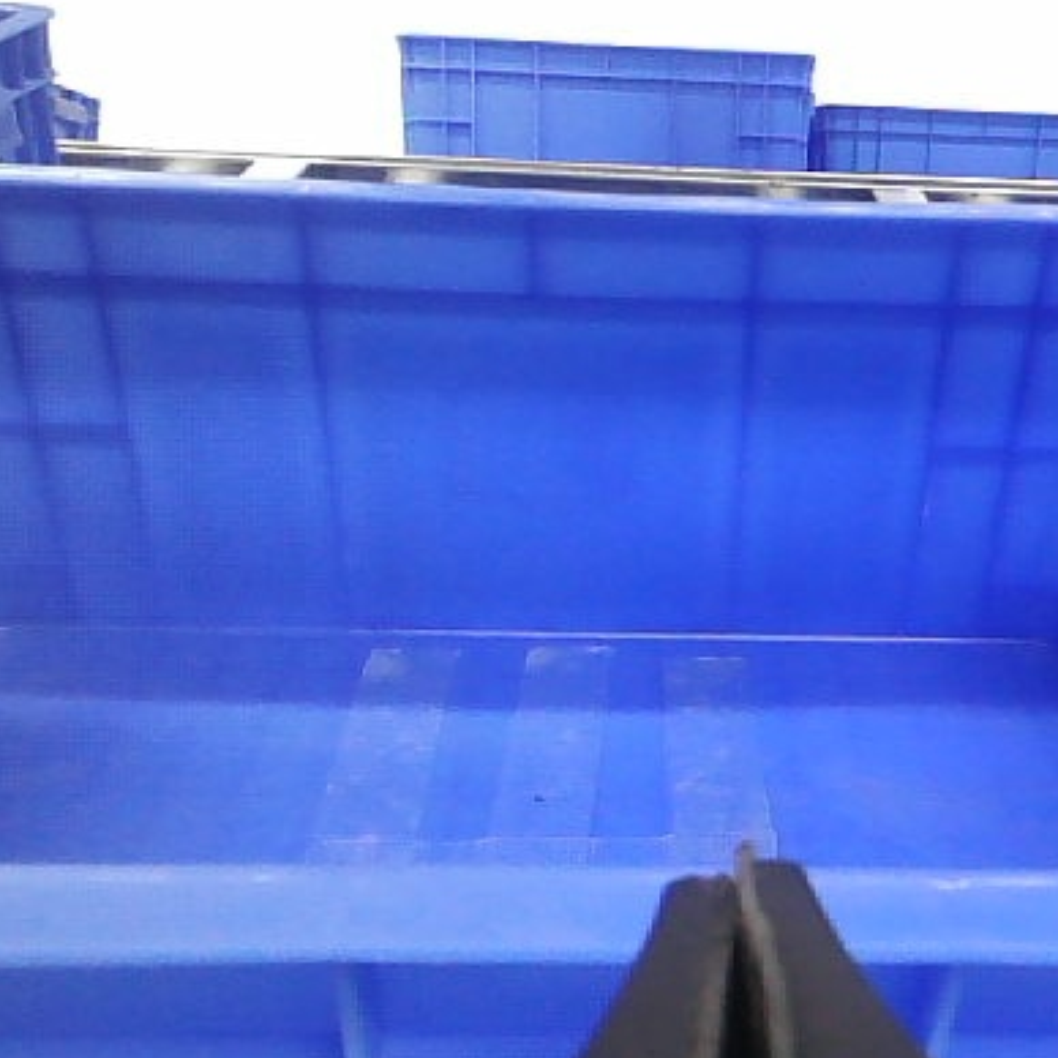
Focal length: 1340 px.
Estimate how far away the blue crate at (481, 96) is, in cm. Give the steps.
Real size: about 42.7 cm
Opposite edges: (404, 94), (810, 114)
Size in the image = sqrt((810 - 404)^2 + (114 - 94)^2) = 406 px
Distance from the camera = focal length * real size / size in the image = 1340 * 42.7 / 406 = 140.9 cm
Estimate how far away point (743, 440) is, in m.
0.454
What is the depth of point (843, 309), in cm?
43.2
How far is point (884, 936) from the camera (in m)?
0.149
